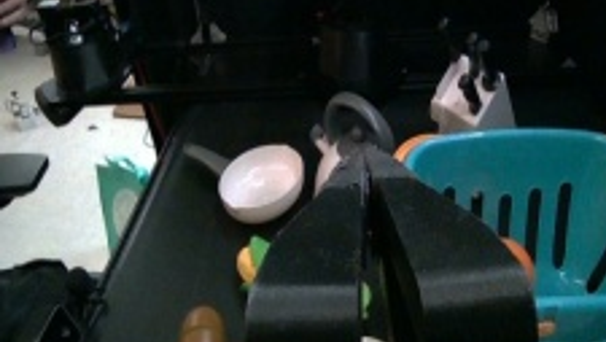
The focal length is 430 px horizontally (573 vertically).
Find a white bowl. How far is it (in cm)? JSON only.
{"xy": [265, 184], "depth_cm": 60.6}
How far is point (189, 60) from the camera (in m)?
0.93
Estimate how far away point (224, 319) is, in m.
0.47
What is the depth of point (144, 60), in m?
0.92
